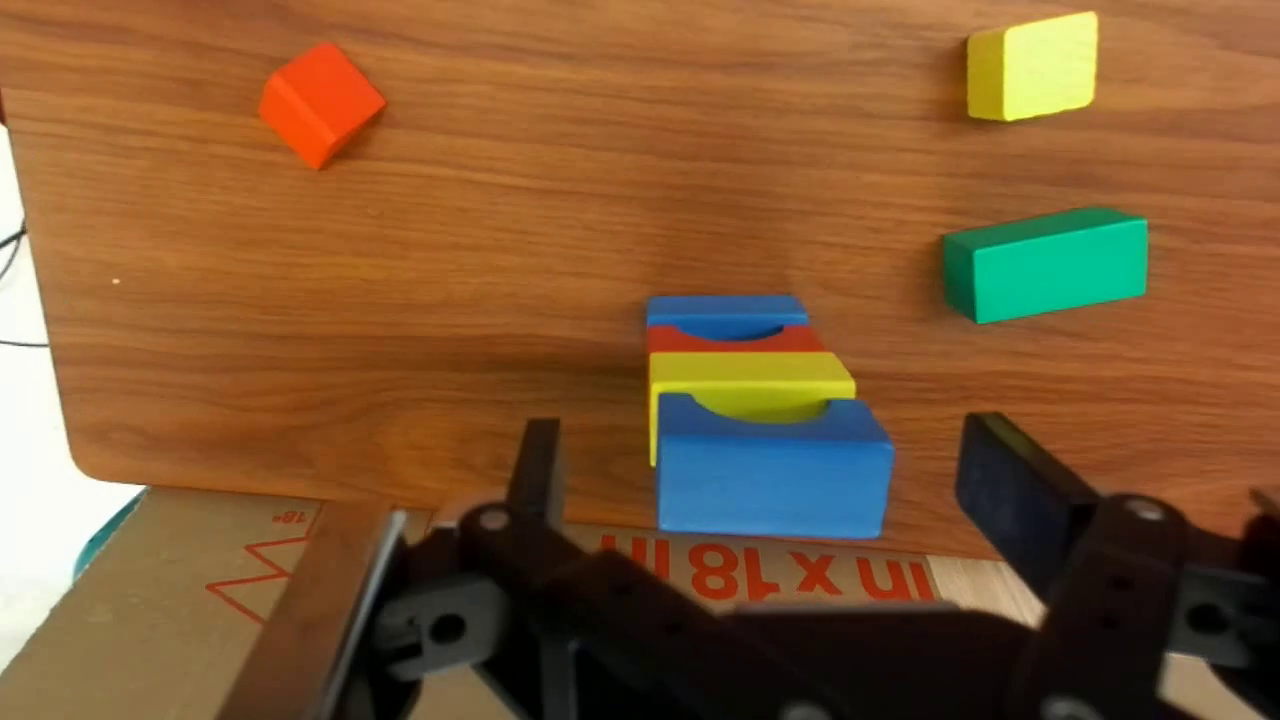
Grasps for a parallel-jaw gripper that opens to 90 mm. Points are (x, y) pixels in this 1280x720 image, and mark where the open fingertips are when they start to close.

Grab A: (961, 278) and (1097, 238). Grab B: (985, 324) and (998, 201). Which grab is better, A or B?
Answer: B

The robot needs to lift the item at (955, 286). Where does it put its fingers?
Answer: [[1027, 192], [1029, 320]]

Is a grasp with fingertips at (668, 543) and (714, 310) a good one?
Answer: Yes

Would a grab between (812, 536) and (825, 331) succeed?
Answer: Yes

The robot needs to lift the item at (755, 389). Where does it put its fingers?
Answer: [[609, 412], [907, 437]]

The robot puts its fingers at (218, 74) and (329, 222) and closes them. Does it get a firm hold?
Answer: No

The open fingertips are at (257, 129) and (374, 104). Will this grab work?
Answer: No

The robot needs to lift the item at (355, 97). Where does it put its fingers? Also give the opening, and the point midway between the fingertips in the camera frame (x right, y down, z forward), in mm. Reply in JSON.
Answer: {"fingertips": [[268, 50], [377, 162]], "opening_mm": 52, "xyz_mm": [-117, -94, 270]}

